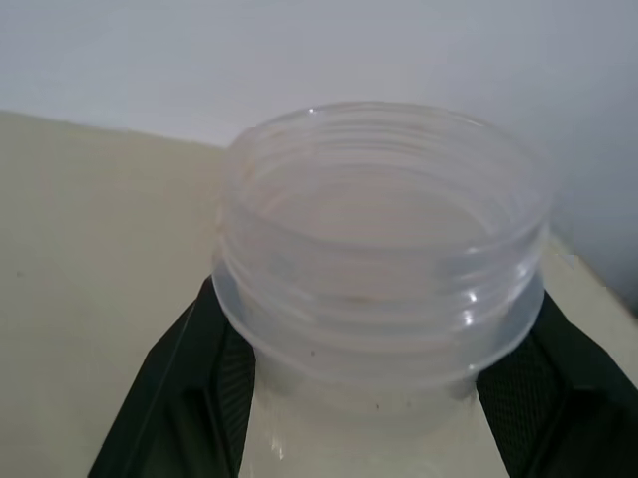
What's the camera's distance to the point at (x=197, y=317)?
6.6 cm.
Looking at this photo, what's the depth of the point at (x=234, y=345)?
7.1 cm.
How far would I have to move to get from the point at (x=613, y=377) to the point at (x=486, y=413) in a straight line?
2.7 cm.
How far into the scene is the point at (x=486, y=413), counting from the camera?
8.2 cm.
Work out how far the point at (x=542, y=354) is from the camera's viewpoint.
6.8 cm.
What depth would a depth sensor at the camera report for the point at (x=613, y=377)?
6.4 cm.
